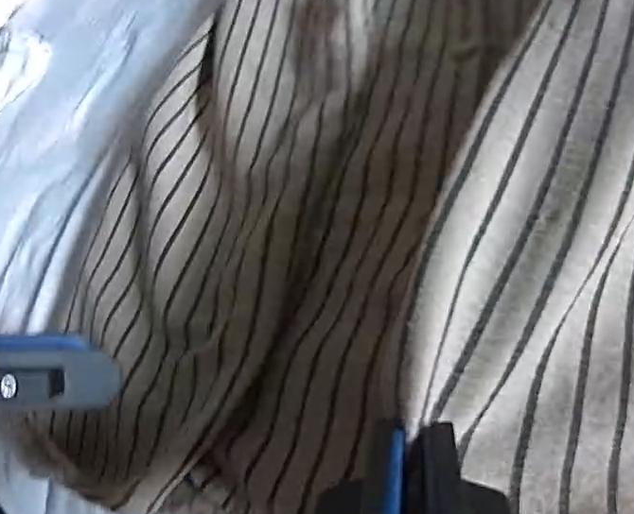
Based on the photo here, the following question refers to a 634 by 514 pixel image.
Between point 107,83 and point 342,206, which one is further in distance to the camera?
point 107,83

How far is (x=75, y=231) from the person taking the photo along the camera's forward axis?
0.34 metres

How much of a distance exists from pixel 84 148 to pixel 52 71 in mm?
157

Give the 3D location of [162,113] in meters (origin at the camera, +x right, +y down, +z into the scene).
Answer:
(-0.091, -0.083, 0.330)

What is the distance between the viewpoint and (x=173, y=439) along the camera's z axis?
232 mm

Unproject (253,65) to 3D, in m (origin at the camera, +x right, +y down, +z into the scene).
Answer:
(-0.038, -0.106, 0.316)

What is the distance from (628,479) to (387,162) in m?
0.16

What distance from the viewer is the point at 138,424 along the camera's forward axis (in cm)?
24.7

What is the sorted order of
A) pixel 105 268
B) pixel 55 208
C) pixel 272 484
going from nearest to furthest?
pixel 272 484, pixel 105 268, pixel 55 208

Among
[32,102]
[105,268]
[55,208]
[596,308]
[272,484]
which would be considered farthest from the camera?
[32,102]

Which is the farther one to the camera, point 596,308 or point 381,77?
point 381,77

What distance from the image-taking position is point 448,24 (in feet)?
0.91

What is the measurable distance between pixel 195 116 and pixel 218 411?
173mm

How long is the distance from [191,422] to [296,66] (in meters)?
0.19

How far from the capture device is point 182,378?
247mm

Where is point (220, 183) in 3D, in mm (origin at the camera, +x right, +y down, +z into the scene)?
(-49, -37, 294)

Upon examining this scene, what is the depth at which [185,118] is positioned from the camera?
326 millimetres

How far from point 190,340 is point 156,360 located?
2.0 cm

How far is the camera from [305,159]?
276 millimetres

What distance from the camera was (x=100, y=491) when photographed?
0.792 feet

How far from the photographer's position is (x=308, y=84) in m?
0.30

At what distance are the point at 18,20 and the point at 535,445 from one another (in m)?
0.72
